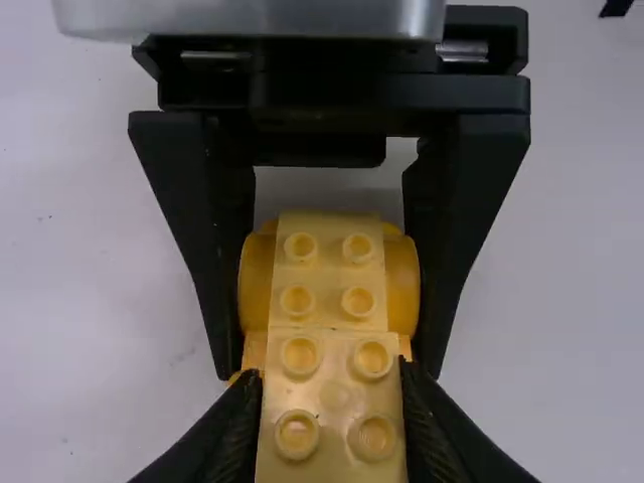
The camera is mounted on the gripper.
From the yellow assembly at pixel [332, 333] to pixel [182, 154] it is 2.2 in.
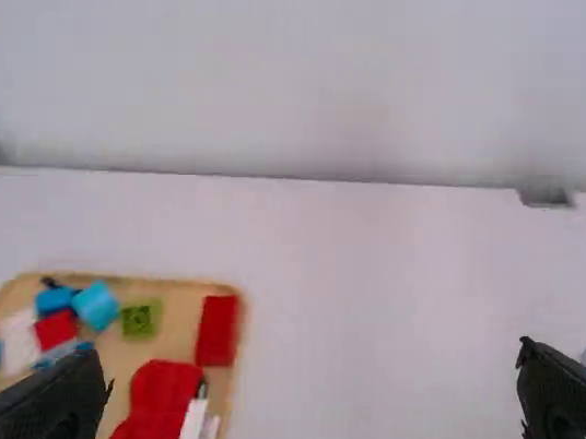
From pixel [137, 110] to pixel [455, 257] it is 16.9 in.
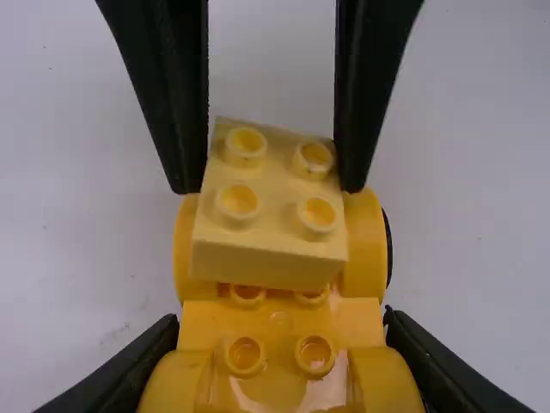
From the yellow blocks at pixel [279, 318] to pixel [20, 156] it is 5.7 in.
